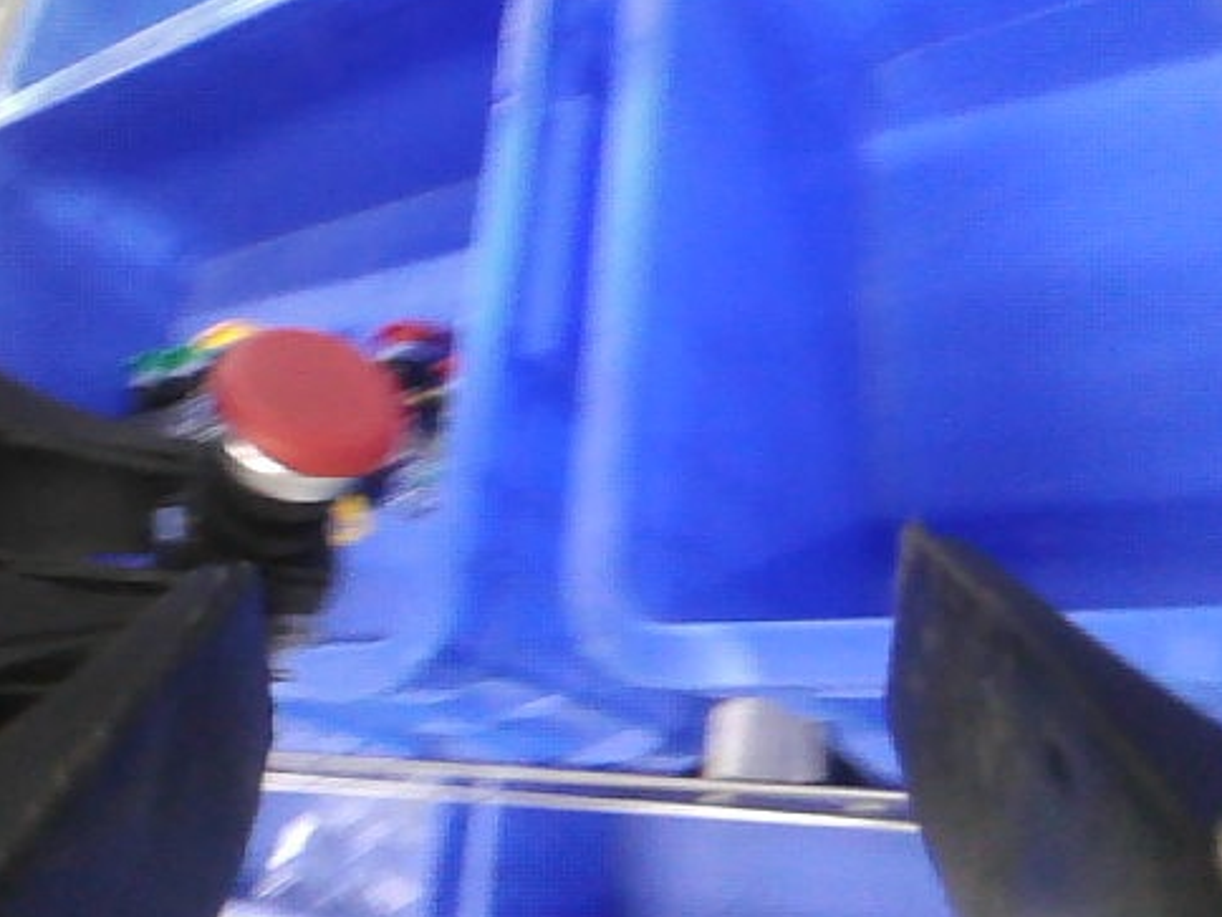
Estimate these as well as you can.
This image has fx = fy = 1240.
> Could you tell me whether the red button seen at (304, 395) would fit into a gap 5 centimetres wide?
Yes
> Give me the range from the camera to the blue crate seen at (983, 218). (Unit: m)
0.495 metres
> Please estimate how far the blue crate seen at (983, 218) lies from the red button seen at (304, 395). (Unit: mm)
341 millimetres
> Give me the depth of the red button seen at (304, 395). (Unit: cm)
23.8 centimetres
